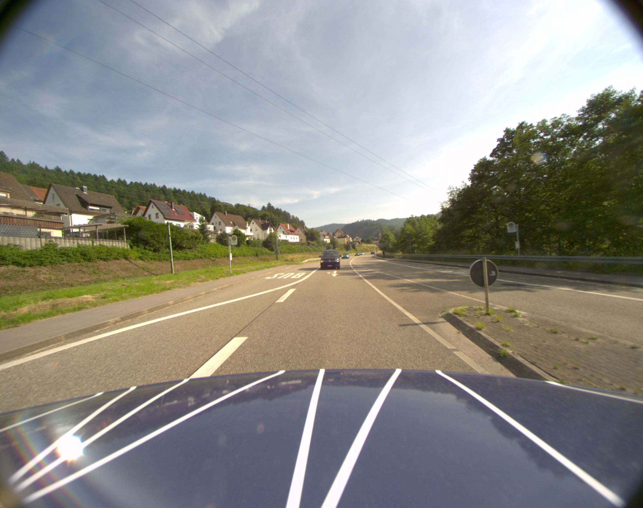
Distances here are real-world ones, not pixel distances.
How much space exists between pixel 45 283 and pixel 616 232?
40.5 m

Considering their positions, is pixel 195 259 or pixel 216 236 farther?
pixel 216 236

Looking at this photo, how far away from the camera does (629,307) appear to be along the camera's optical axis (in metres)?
6.00

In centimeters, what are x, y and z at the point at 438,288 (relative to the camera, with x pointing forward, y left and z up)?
(976, -499, -139)

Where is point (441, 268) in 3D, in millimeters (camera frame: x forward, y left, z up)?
(20605, -10801, -1111)

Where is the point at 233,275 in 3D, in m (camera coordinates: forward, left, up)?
(17.49, 6.91, -1.47)

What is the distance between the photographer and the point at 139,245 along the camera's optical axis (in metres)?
33.9

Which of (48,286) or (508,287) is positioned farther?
(48,286)

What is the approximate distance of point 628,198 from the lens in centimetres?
1033

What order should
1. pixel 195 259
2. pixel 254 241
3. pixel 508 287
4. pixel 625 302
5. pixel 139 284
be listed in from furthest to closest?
1. pixel 254 241
2. pixel 195 259
3. pixel 139 284
4. pixel 508 287
5. pixel 625 302

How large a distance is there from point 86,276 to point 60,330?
26.3 m

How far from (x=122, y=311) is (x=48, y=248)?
2725 centimetres

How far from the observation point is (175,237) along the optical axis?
38.6m

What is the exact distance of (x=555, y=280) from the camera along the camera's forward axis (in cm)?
1135

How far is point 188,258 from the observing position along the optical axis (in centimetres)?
4044

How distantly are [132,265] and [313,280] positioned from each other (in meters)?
29.4

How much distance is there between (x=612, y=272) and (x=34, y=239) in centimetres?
4457

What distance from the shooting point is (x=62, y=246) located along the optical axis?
25.3 metres

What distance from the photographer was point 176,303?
7.96 m

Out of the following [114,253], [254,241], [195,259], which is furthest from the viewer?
[254,241]

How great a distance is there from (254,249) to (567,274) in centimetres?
6243

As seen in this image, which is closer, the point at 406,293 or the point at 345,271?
the point at 406,293

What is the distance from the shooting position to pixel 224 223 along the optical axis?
75.9 meters
